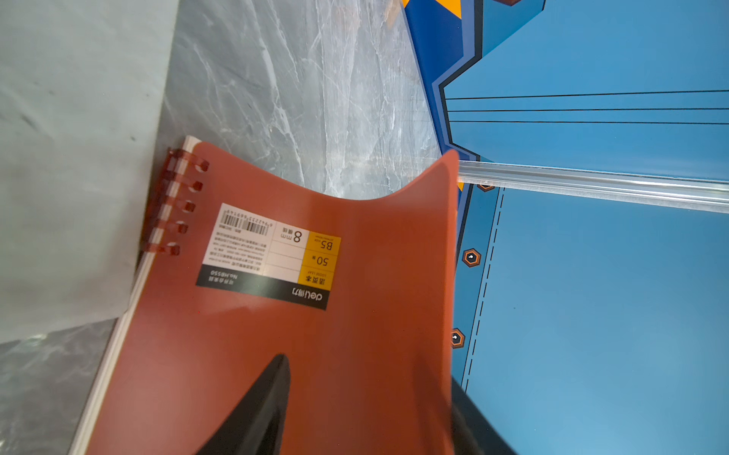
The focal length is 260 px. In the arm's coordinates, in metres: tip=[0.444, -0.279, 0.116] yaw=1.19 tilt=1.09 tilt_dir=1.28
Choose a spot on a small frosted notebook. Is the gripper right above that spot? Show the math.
Small frosted notebook: pixel (294, 288)
Where the gripper would land: (223, 303)
Error right in the image ≈ 0.027 m
Error up in the image ≈ -0.001 m
Image right, in the arm's axes = (cos(yaw), sin(yaw)) = (cos(1.19), sin(1.19)) = (0.372, 0.928)
Image up, in the arm's axes = (-sin(yaw), cos(yaw)) = (-0.928, 0.372)
Move = error right * image right + error up * image up = 0.027 * (0.372, 0.928) + (-0.001) * (-0.928, 0.372) = (0.011, 0.025) m
Goal = tip + move = (0.444, -0.279) + (0.011, 0.025) = (0.455, -0.254) m
Length of the move = sqrt(0.011^2 + 0.025^2) = 0.027 m
Lined up (within 0.02 m)? 0.027 >= 0.02, so no
